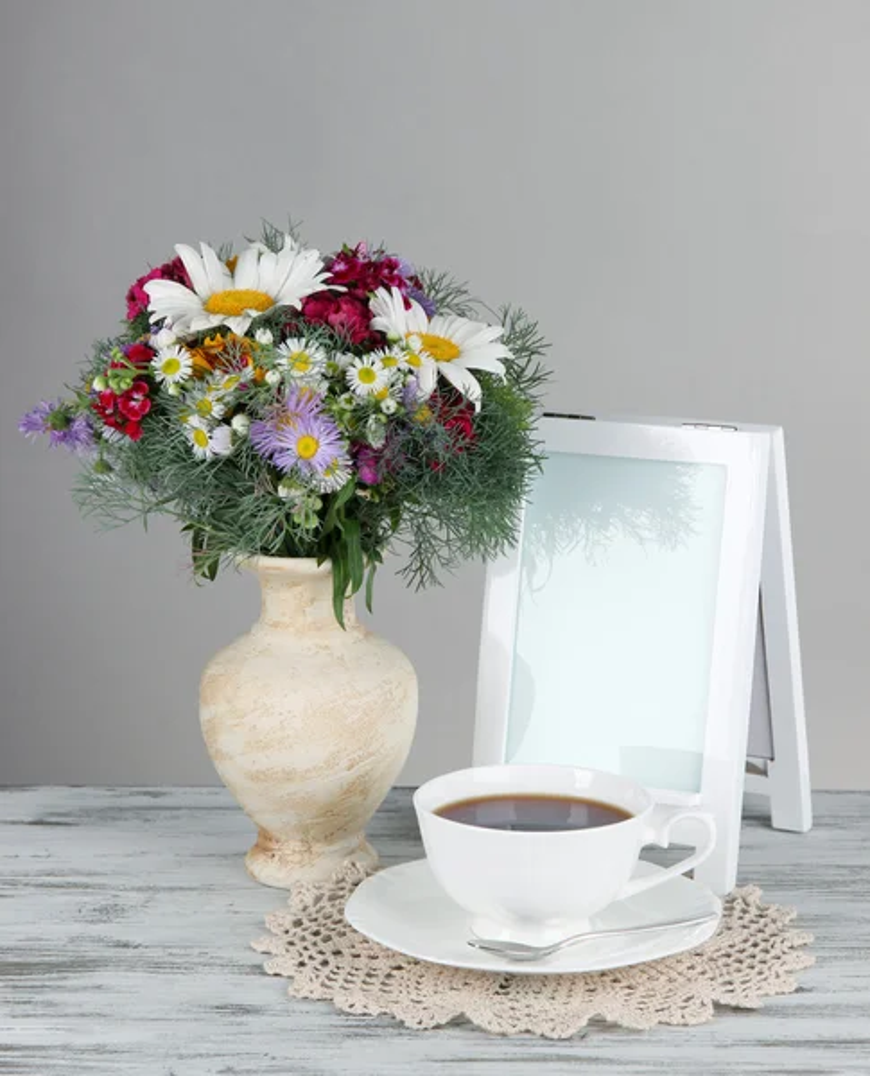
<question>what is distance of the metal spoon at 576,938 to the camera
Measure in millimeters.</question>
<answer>937 mm</answer>
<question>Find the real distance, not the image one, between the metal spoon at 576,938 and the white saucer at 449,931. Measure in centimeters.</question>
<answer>5.7 cm</answer>
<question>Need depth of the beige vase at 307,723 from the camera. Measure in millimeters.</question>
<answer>1033 mm</answer>
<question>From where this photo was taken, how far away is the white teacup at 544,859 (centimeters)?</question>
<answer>92.0 cm</answer>
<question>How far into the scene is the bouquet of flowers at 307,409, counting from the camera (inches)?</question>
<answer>39.0 in</answer>
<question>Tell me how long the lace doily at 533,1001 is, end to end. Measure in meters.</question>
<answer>0.216 m</answer>
